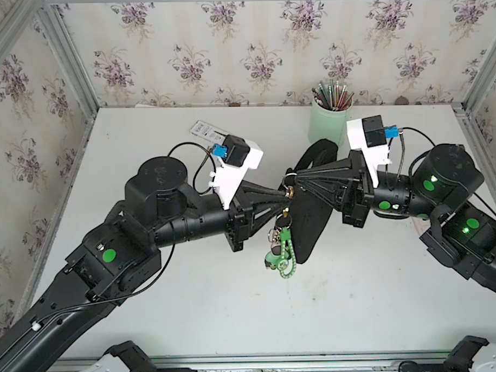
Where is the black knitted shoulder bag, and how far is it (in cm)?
(308, 217), 55.7 cm
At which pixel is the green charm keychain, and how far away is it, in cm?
(284, 263), 62.7 cm
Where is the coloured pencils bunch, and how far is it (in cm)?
(334, 96), 107.3 cm
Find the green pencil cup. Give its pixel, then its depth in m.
(322, 121), 1.055 m
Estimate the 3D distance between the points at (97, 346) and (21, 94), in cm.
60.0
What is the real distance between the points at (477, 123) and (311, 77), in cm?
55.1
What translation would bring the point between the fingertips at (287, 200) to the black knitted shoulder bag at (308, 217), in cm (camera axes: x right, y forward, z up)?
2.8, -3.4, -1.9
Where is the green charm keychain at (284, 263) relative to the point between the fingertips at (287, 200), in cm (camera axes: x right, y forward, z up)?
-0.2, 3.6, -10.4
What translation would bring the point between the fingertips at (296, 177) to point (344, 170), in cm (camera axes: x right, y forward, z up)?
6.4, -2.3, 1.2
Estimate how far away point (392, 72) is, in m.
1.184
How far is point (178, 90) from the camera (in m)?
1.233
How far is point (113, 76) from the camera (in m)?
1.190
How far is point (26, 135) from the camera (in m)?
0.952
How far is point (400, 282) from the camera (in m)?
0.891
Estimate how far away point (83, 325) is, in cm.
43.7
